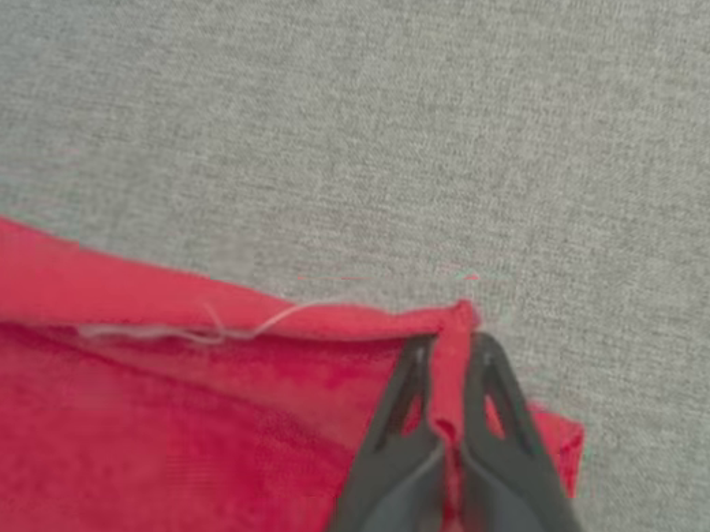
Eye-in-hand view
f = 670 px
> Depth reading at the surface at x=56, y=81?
201 mm
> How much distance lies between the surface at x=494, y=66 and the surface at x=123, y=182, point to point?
105 mm
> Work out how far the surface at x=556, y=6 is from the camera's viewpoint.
188 mm
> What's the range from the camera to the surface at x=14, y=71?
205 mm
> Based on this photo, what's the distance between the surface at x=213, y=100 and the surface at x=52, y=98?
47 mm
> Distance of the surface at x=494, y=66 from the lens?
183 mm
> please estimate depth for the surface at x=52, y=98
199 mm
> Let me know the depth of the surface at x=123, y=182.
187 mm
